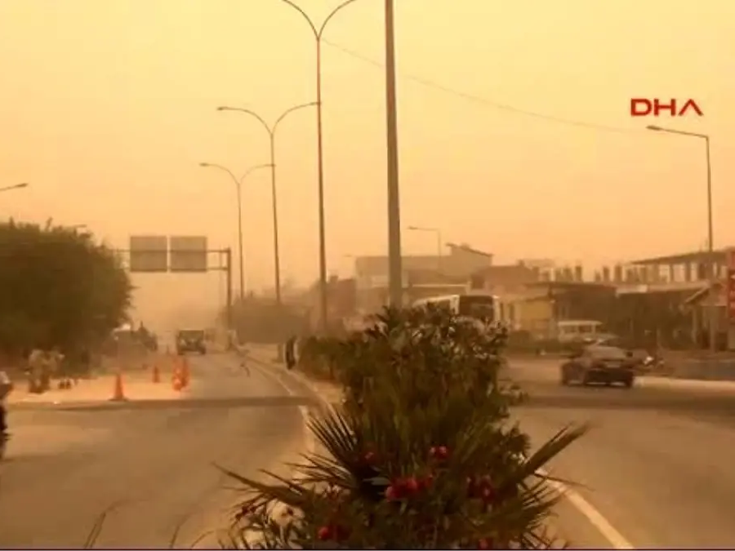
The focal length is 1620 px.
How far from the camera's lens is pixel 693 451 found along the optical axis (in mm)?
24316

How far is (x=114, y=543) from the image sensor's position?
957cm

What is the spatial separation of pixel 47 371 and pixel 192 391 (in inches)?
173

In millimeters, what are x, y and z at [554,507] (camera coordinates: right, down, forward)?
(1375, 1702, 11882)

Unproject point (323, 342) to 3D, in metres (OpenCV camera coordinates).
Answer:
(-1.22, 1.88, 45.27)

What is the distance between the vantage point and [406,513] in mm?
9167

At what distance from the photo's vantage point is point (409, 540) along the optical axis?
853 centimetres

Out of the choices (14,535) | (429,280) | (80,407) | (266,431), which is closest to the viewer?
(14,535)

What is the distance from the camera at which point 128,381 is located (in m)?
58.3

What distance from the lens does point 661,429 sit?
97.1ft

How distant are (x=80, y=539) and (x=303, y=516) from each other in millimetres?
1766

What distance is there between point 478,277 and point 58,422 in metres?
47.8

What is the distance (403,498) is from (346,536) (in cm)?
76

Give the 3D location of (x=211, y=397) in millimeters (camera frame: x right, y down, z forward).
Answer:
(-4300, 3368, 44428)

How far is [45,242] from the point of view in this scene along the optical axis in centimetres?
6575

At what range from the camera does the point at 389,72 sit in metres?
27.9

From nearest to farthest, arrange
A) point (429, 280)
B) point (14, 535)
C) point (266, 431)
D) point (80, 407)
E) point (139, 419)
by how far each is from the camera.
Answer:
point (14, 535) → point (266, 431) → point (139, 419) → point (80, 407) → point (429, 280)

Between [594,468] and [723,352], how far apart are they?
149 ft

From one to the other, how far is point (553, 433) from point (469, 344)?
587cm

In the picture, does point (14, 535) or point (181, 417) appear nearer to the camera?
point (14, 535)

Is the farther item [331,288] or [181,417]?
[331,288]

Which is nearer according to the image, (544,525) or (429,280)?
(544,525)

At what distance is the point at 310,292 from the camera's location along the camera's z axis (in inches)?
2888
